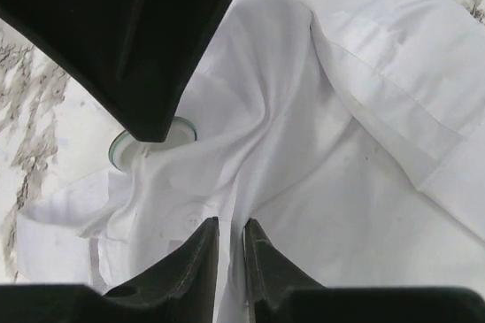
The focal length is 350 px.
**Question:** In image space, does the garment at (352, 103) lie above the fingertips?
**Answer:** yes

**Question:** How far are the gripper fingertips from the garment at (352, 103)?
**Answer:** 13.3 cm

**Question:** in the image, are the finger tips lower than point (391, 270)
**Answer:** no

